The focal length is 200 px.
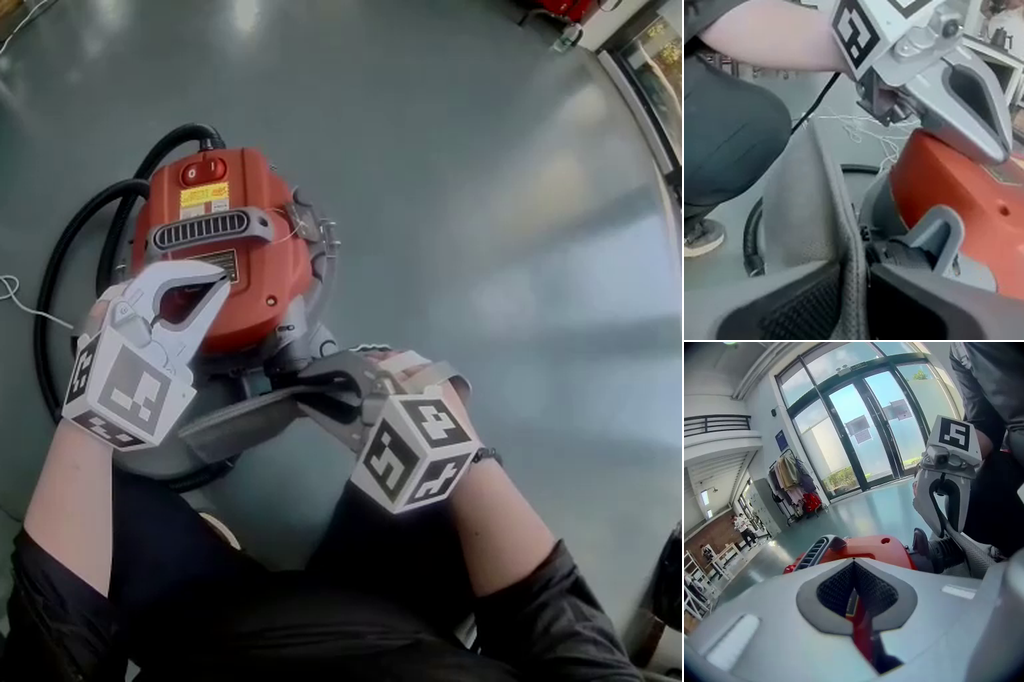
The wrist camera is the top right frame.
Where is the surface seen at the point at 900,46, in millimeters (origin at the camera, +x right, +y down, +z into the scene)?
(35, -93, 134)

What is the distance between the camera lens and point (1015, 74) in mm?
1207

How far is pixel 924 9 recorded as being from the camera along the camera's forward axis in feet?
0.389

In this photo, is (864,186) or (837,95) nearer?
(864,186)

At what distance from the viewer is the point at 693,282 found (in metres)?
0.361

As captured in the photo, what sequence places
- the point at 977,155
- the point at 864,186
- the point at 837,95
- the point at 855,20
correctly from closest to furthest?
the point at 855,20 → the point at 977,155 → the point at 864,186 → the point at 837,95

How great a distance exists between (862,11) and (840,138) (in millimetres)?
925

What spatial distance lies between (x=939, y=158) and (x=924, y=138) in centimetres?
3.1

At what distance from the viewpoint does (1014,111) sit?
216.8 cm

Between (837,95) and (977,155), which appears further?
(837,95)

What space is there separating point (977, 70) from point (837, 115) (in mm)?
1201

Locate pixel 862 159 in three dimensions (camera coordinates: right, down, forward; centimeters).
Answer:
(3.6, -4.8, 89.7)

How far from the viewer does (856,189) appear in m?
0.714

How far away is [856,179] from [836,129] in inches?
18.24

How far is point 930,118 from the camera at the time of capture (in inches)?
6.11

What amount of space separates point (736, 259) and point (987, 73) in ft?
1.951

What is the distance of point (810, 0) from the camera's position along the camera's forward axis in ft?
8.779

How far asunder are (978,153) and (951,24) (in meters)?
0.108

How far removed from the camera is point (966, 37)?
1.041 meters

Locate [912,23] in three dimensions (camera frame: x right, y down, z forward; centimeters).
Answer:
(4.1, -10.5, 11.9)

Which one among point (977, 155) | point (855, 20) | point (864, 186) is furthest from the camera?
point (864, 186)

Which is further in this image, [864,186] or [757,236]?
[864,186]

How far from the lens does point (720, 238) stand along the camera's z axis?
1.469ft
